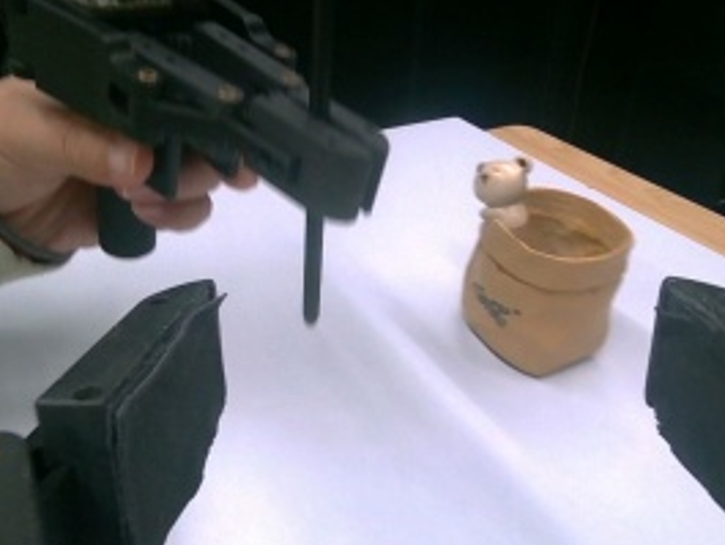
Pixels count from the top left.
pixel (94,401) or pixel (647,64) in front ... pixel (94,401)
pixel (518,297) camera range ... 30 cm
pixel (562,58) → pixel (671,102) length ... 29 cm
